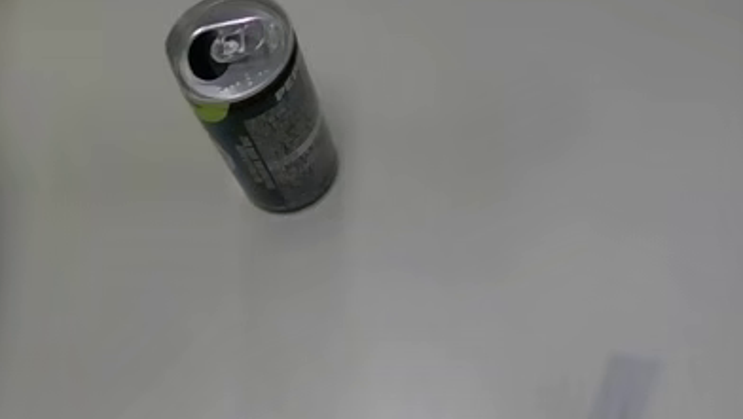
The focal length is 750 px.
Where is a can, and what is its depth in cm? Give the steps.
Position in the image: (249, 78)
Edges: (204, 123), (310, 81)
Size in pixels = √((310 − 204)² + (123 − 81)²) = 114 px
Physical size ≈ 4.7 cm
Distance = focal length × physical size / size in pixels = 750 × 4.7 / 114 = 30.9 cm
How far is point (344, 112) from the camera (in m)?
0.394
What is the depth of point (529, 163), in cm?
36.4
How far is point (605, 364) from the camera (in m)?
0.330
